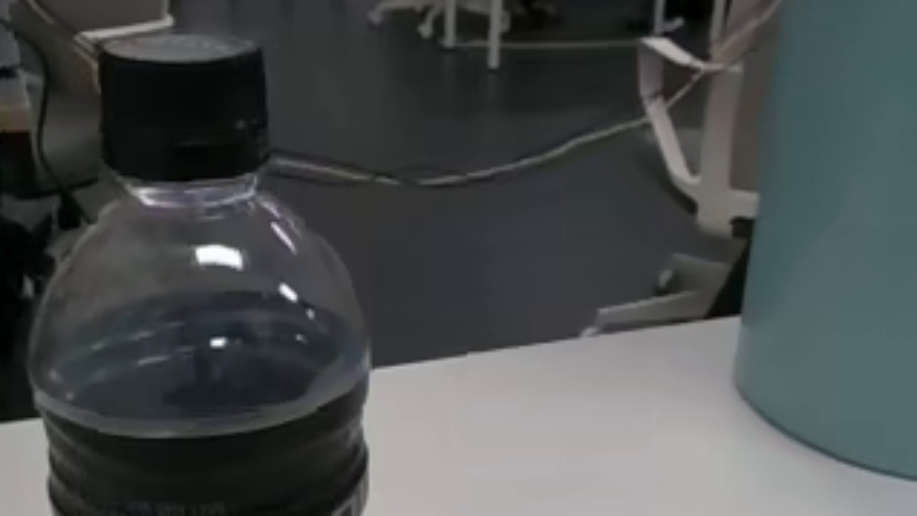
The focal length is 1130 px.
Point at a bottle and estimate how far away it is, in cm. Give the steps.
Location: (209, 468)
Endpoints: (47, 451), (367, 451)
Span in the image = 367 − 47 = 320 px
Physical span ≈ 6.5 cm
Distance = focal length × physical span / span in the image = 1130 × 6.5 / 320 = 23.0 cm
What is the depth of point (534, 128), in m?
4.007
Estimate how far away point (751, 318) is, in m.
0.463
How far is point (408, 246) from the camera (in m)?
3.025
